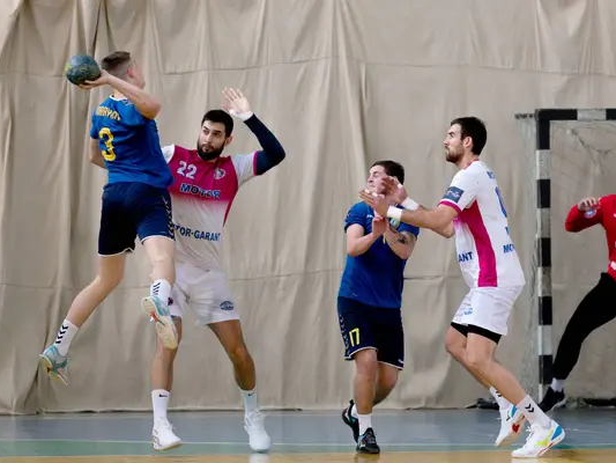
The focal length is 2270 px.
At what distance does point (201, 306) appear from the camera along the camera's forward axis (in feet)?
52.0

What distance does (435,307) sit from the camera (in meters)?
23.3

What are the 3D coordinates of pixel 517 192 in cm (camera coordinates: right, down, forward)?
(220, -41, 2379)

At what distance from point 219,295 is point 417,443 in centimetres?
186

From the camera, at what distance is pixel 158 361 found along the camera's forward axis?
15356mm

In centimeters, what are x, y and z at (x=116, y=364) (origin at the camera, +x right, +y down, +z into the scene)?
(-192, 133, 2271)

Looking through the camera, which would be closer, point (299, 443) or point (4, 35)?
point (299, 443)

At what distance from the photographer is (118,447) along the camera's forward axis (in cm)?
1590

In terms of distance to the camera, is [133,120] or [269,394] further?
[269,394]

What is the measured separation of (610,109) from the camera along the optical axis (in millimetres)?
21770

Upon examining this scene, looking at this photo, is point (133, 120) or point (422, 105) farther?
point (422, 105)

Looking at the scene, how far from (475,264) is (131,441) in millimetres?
3390

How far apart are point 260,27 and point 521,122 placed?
9.52ft

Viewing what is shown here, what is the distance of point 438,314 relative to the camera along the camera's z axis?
23.2m

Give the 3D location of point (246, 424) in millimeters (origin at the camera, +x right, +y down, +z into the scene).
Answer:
(-433, 1362, 16033)

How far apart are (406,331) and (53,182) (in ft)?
12.8

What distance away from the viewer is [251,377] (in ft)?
52.9

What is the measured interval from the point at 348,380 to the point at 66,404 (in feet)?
9.40

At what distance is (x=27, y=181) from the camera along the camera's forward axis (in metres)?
22.7

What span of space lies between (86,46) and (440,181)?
3.93 metres

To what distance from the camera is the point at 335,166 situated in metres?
23.4
